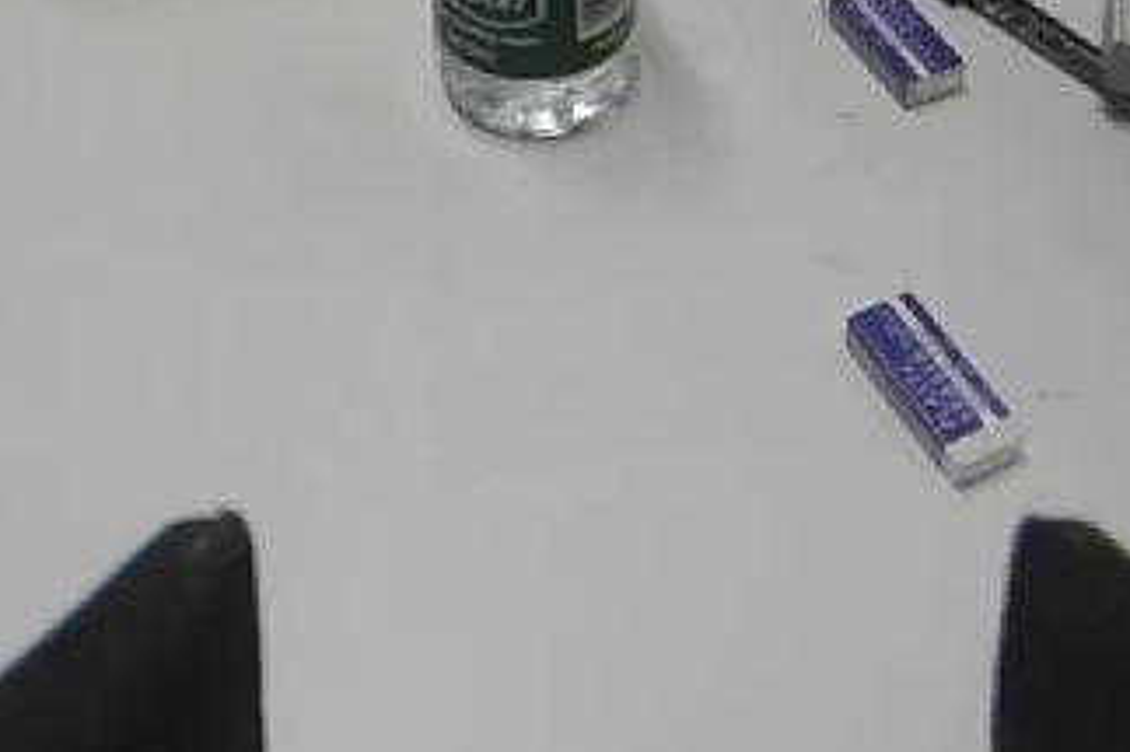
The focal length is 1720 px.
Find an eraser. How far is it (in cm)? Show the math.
Position in the image: (921, 372)
Endpoints: (866, 308), (998, 466)
Size in the image = √((998 − 866)² + (466 − 308)²) = 206 px
Physical size ≈ 5.0 cm
Distance from the camera = focal length × physical size / size in the image = 1720 × 5.0 / 206 = 41.7 cm
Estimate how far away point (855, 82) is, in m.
0.504
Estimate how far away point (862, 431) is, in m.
0.422
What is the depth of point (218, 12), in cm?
52.8
